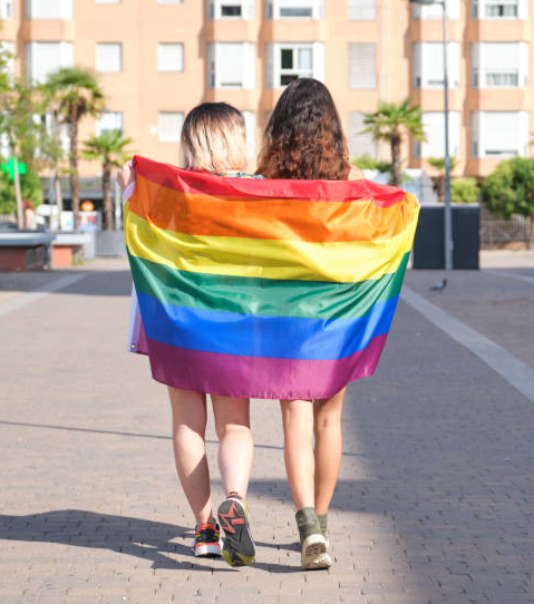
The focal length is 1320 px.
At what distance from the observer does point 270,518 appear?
5675 millimetres

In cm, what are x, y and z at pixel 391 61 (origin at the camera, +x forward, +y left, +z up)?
(6472, -610, 1174)

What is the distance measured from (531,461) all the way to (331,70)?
58427mm

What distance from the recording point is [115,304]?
21102 mm

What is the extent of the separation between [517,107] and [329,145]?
61.7 metres

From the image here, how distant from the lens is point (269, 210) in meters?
4.86

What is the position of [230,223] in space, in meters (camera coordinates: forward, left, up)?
(4.89, 0.14, 0.29)

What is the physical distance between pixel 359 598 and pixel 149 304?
1.35m

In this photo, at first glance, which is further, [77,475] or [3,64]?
[3,64]

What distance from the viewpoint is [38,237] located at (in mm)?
34406

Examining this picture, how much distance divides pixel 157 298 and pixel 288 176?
2.17 feet

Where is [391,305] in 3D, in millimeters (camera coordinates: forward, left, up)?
(5122, -482, -15)

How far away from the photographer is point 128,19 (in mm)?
62903

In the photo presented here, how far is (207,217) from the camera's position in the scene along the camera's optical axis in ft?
16.0

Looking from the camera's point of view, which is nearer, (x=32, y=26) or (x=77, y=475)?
(x=77, y=475)

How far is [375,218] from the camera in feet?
16.2

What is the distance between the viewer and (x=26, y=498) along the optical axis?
6.10m

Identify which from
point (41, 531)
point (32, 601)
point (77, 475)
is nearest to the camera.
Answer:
point (32, 601)

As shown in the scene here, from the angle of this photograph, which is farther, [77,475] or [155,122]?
[155,122]

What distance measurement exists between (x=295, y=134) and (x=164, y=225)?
60 cm

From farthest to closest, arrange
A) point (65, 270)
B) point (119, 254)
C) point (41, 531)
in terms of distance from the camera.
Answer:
1. point (119, 254)
2. point (65, 270)
3. point (41, 531)

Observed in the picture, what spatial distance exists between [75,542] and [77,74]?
48500mm

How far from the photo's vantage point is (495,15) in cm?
6439
